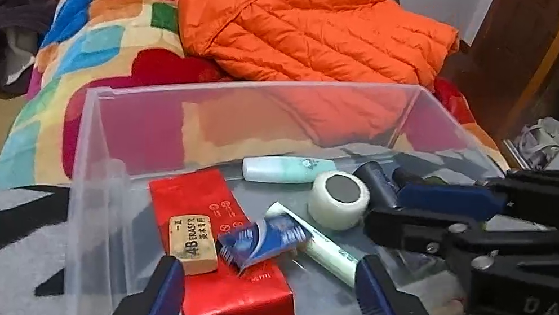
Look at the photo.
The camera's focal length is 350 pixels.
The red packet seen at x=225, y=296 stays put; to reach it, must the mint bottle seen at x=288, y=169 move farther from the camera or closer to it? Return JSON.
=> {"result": "closer"}
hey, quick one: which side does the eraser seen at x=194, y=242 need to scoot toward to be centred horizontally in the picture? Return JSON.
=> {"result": "right"}
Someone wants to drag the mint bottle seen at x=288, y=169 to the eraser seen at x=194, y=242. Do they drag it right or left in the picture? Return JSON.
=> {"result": "left"}
